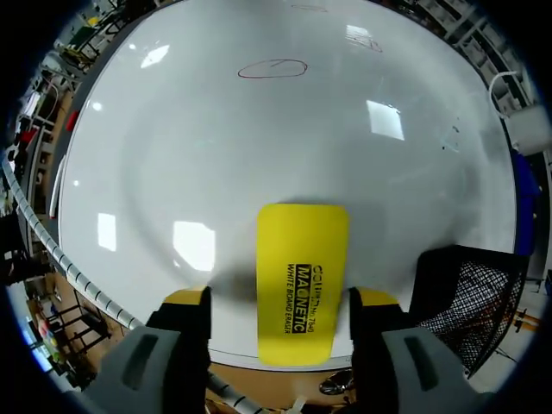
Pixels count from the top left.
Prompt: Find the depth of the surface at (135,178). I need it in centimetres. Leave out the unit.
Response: 12

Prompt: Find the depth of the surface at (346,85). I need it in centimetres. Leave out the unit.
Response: 12

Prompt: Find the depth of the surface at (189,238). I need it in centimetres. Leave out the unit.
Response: 12

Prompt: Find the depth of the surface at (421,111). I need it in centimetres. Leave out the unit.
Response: 12

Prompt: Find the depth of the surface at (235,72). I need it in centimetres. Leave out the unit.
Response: 12

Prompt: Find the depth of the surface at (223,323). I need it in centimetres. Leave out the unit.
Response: 12

